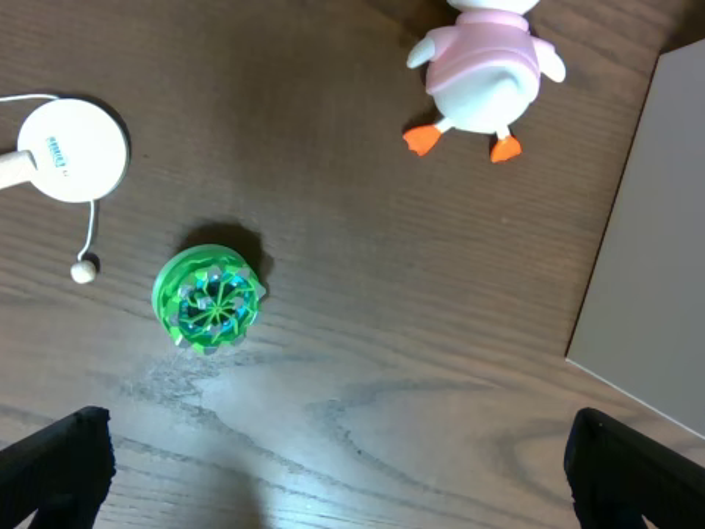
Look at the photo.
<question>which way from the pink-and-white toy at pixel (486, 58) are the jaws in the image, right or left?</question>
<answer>Left</answer>
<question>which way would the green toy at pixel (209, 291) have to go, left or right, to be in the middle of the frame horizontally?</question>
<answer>Right</answer>
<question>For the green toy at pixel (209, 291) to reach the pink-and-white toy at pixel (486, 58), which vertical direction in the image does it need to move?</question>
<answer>Up</answer>
